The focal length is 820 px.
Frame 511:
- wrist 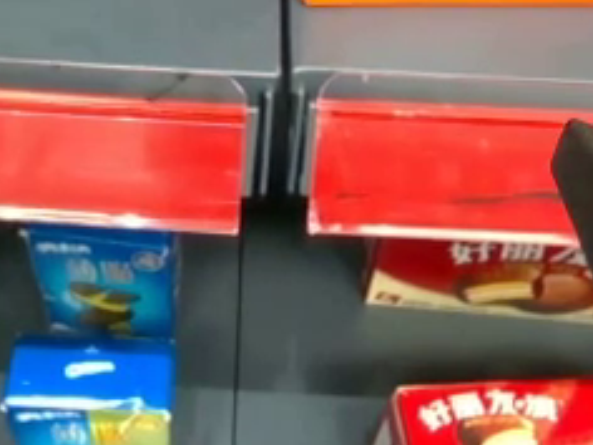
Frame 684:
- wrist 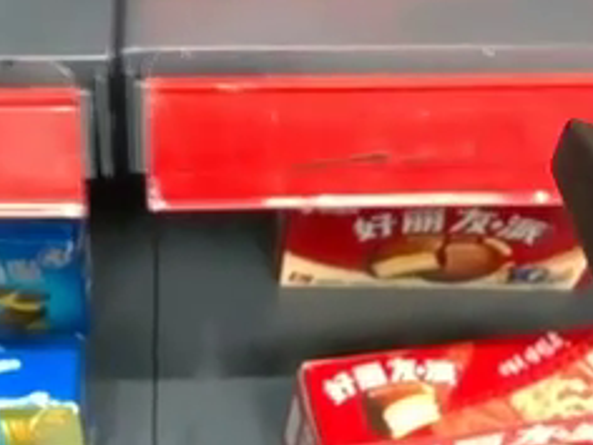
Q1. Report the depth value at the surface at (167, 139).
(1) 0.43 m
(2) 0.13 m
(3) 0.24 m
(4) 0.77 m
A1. 3

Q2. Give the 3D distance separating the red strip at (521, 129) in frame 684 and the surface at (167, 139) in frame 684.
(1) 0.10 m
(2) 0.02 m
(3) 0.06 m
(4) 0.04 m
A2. 1

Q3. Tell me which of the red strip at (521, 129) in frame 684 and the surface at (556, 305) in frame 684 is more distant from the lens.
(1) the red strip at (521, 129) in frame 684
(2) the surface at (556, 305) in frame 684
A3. 2

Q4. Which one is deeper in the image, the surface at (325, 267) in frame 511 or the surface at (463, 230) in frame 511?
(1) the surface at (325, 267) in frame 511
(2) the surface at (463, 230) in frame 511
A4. 1

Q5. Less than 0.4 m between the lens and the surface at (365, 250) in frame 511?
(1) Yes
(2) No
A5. 2

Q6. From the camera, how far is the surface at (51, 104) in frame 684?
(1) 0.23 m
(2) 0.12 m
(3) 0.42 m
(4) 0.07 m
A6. 1

